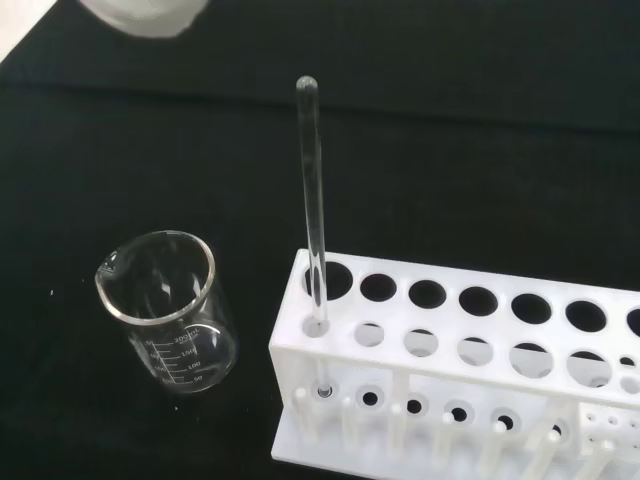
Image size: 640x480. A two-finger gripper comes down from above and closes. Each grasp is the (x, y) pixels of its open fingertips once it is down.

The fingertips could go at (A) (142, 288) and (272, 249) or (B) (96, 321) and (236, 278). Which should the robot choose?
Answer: B

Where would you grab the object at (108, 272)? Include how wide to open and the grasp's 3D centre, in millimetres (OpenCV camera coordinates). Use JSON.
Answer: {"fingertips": [[99, 335], [236, 271]], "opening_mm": 90, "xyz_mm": [-95, 39, 381]}

